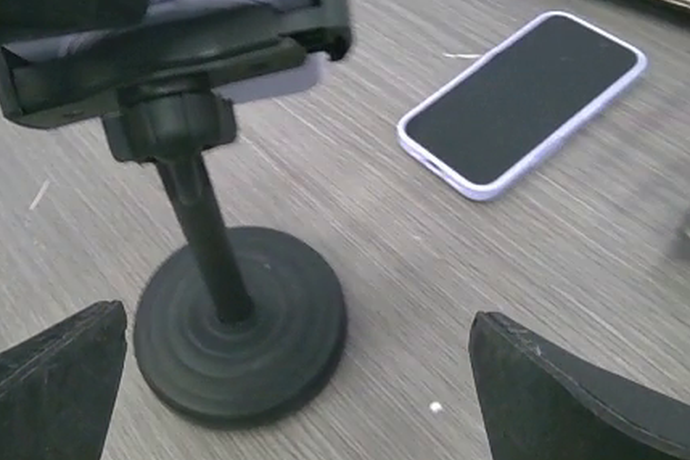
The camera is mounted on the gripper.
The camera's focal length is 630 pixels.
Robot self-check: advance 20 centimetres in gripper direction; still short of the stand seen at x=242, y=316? no
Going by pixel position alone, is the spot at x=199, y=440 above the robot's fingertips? no
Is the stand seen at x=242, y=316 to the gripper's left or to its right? left
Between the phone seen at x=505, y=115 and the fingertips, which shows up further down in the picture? the fingertips
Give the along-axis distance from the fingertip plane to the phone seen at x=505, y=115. 21.9 centimetres
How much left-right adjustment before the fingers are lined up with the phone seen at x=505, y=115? right by 12.0 centimetres
